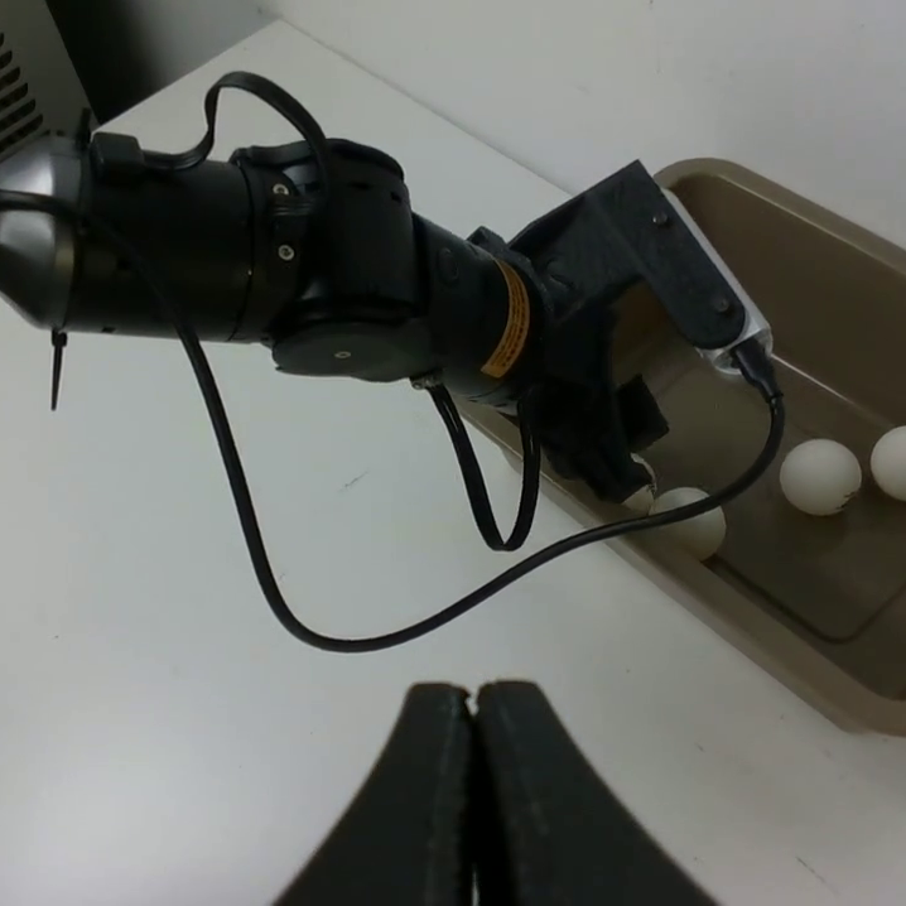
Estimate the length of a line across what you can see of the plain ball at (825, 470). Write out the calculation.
Real size ≈ 4.0 cm
Edges: (792, 504), (847, 449)
Size in pixels = √((847 − 792)² + (504 − 449)²) = 78 px
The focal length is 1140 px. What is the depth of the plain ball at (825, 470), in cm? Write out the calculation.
Distance from the camera = focal length × real size / size in pixels = 1140 × 4.0 / 78 = 58.5 cm
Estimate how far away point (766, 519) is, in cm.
63.1
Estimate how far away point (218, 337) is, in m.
0.36
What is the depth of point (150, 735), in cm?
59.7
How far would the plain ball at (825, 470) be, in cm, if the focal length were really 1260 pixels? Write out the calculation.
Distance from the camera = focal length × real size / size in pixels = 1260 × 4.0 / 78 = 64.6 cm
